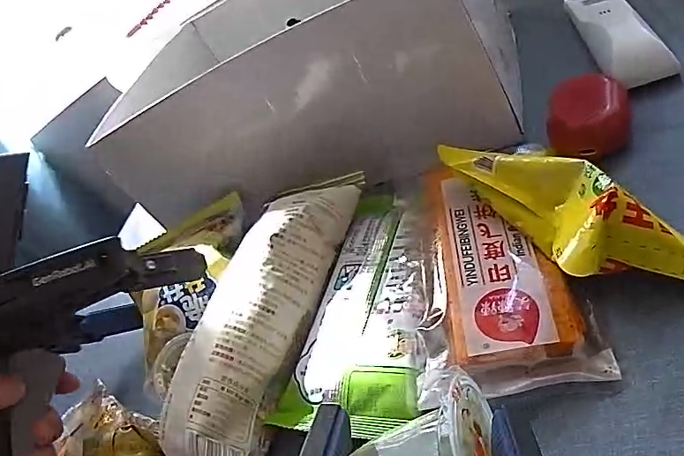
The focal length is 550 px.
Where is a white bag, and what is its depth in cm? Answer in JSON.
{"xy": [249, 325], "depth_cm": 25.0}
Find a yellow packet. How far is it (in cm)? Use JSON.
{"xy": [585, 220], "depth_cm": 19.5}
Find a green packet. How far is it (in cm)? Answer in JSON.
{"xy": [373, 290], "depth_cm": 26.4}
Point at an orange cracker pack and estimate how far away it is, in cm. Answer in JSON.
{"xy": [506, 290], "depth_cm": 22.4}
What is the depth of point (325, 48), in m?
0.271
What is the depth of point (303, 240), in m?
0.280
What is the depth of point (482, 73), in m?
0.277
